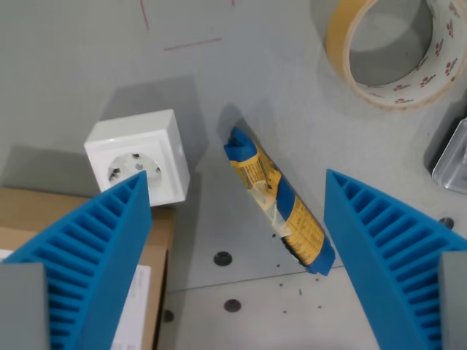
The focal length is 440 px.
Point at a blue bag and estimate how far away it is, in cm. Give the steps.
Pixel: (276, 202)
Endpoints: (231, 131), (327, 272)
Apparent size = sqrt((327 - 231)**2 + (272 - 131)**2) = 171 px
Physical size ~ 15.2 cm
Distance from the camera = focal length * physical size / apparent size = 440 * 15.2 / 171 = 39.1 cm
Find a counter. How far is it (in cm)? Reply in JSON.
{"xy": [87, 65], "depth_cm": 33.5}
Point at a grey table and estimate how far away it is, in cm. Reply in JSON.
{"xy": [87, 80], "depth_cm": 34.0}
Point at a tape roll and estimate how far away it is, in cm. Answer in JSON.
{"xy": [394, 51], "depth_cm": 33.8}
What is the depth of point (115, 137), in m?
0.318
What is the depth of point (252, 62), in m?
0.338
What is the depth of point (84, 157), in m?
0.369
